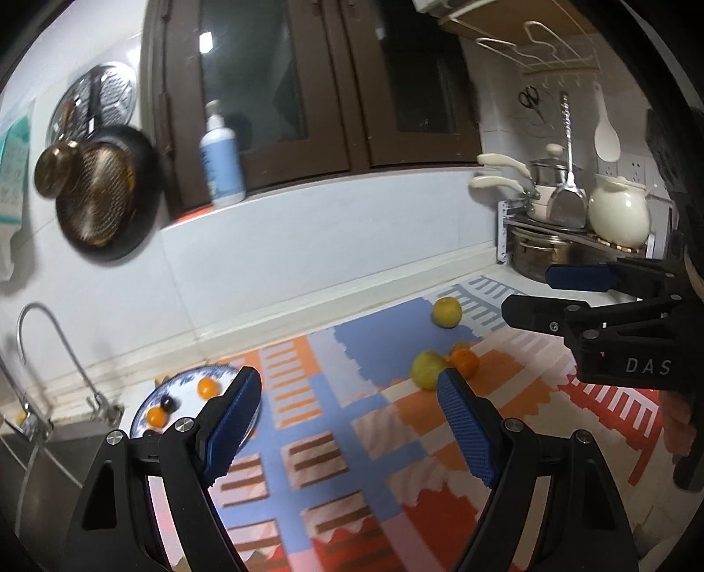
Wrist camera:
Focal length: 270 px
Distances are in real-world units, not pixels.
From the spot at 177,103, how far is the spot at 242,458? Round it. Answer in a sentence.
It comes to 22 inches.
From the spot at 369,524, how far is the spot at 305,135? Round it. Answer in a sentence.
It comes to 23 inches.
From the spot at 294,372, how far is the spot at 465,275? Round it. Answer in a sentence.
It comes to 17 inches.
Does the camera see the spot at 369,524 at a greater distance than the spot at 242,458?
No.
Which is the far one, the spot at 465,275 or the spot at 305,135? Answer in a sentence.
The spot at 465,275 lies farther out.
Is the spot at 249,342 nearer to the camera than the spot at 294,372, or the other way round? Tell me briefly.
The spot at 294,372, it seems.
